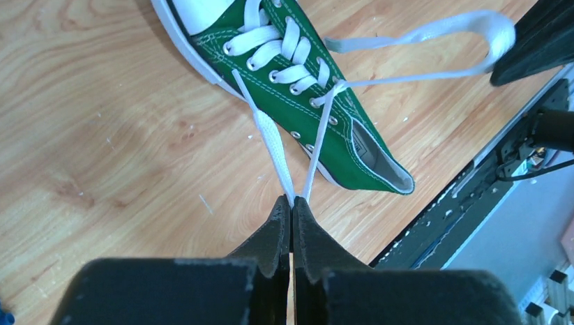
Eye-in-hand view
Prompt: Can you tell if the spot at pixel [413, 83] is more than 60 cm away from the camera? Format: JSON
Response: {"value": false}

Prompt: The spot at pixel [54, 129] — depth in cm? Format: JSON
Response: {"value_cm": 20.4}

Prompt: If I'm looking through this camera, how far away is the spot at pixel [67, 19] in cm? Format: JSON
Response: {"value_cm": 19.4}

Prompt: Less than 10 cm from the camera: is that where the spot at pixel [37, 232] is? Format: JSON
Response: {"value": false}

